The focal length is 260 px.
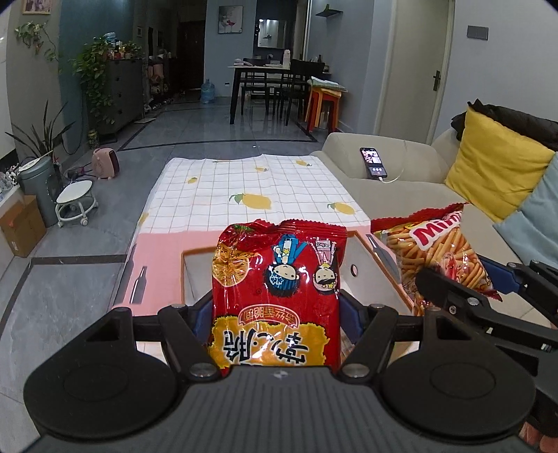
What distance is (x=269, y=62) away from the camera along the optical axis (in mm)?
3038

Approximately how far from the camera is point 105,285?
2.919 ft

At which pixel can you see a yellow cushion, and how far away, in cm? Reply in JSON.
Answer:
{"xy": [495, 167], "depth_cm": 71.6}

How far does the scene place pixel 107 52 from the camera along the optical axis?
1795mm

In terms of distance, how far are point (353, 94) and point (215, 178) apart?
2212mm

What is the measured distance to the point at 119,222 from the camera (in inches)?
48.70

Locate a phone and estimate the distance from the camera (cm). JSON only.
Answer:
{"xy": [374, 162], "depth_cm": 95.4}

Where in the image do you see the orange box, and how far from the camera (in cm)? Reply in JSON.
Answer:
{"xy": [363, 251], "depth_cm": 42.1}

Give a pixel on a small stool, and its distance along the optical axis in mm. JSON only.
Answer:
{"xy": [75, 195], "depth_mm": 1117}

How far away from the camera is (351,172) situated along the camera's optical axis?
95.8 centimetres

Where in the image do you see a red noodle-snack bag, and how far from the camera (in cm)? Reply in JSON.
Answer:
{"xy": [279, 289], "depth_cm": 12.9}

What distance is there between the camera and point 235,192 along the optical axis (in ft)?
2.45

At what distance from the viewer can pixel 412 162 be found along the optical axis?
101.9 centimetres

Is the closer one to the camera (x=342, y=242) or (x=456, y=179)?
(x=342, y=242)

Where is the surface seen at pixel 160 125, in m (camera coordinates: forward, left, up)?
(2.949, 1.579, 1.419)

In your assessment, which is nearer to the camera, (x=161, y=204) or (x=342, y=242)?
(x=342, y=242)

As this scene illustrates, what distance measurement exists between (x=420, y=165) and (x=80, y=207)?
5.797 feet

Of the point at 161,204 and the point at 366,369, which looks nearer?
the point at 366,369

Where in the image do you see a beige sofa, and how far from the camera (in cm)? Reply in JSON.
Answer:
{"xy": [401, 181], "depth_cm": 93.4}

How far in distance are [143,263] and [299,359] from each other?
476 mm

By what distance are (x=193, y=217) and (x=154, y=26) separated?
5.25 m

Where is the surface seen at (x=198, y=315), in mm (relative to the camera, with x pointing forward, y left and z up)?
(111, 37, -37)

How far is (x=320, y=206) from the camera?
2.363 ft
